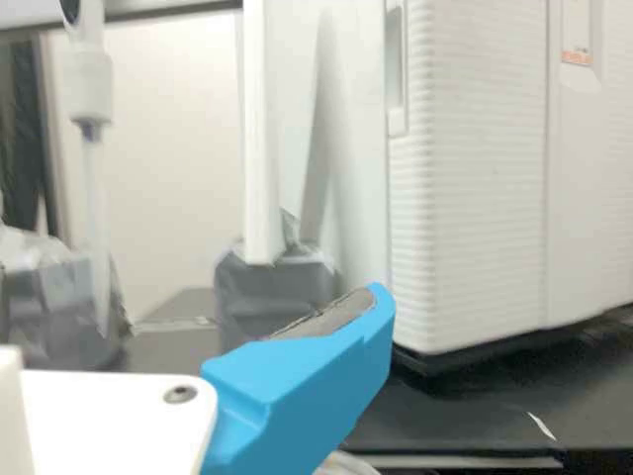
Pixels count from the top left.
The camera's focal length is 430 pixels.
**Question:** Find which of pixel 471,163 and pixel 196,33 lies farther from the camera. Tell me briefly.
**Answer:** Pixel 196,33, I'd say.

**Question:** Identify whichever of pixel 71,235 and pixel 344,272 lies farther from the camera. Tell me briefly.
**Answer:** Pixel 71,235 lies farther out.

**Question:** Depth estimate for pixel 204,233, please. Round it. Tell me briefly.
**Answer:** Close to 44in.

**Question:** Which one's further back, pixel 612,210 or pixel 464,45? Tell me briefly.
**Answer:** Pixel 612,210 is deeper.

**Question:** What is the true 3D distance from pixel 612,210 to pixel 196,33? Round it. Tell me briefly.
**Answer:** ~40in

